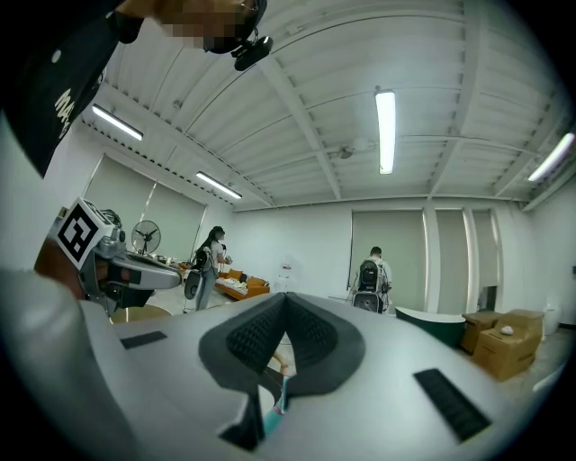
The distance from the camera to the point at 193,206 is 3.78 metres.
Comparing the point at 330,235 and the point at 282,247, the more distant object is the point at 282,247.
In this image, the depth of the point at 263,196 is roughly 3.50 metres.
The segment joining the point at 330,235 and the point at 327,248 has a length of 0.29 metres.
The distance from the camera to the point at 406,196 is 2.14 metres.
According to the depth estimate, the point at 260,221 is 4.06 metres from the camera.
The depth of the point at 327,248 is 2.90 metres.
